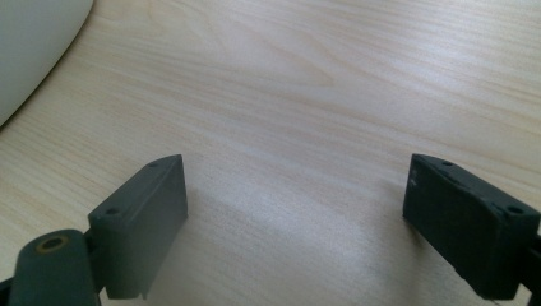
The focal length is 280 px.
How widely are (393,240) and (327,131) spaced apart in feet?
0.177

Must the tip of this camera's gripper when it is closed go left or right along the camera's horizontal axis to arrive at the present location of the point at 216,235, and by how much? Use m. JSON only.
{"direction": "left", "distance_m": 0.031}

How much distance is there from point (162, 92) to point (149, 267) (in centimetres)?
9.8

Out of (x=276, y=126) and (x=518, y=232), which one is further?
(x=276, y=126)

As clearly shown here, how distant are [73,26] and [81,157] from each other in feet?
0.270

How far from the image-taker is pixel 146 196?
71 mm

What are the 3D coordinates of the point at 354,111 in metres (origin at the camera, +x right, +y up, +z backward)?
(0.041, 0.020, -0.135)

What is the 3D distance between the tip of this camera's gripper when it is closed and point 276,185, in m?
0.013

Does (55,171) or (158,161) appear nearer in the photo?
(158,161)

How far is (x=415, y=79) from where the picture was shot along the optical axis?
141 mm

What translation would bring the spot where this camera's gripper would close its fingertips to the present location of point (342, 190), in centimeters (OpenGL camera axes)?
(2.2, -1.0, -0.7)

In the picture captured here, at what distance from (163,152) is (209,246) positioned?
0.164 ft

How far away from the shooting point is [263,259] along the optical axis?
0.358ft

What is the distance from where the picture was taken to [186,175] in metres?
0.125

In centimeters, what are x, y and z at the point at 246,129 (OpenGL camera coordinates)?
(-1.1, 1.1, -13.3)

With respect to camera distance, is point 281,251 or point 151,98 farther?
point 151,98

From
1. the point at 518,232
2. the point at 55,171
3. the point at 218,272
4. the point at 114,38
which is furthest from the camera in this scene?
the point at 114,38

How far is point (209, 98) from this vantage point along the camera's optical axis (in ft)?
0.462

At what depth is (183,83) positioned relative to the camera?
14.5 centimetres

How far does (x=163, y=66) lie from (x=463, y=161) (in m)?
0.154

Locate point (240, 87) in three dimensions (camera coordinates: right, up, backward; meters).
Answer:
(-0.015, 0.034, -0.143)

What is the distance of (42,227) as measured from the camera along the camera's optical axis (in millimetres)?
119

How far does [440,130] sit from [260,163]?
0.085 meters

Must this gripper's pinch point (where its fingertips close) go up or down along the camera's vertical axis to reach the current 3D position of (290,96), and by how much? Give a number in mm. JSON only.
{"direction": "up", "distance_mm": 35}

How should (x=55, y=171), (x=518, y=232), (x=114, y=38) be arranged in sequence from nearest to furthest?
1. (x=518, y=232)
2. (x=55, y=171)
3. (x=114, y=38)

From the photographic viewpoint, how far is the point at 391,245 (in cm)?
10.9

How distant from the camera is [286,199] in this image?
0.119m
